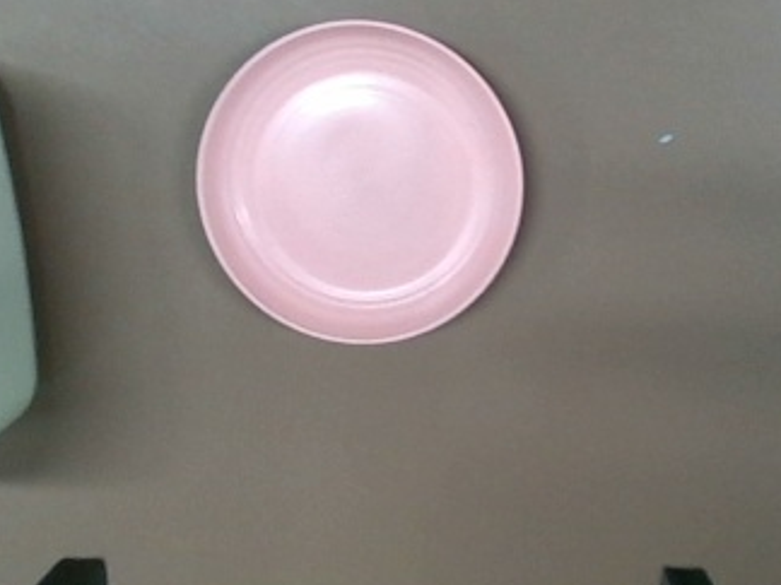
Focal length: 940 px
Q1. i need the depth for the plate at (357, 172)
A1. 59.0 cm.

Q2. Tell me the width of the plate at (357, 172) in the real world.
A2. 20.0 cm.

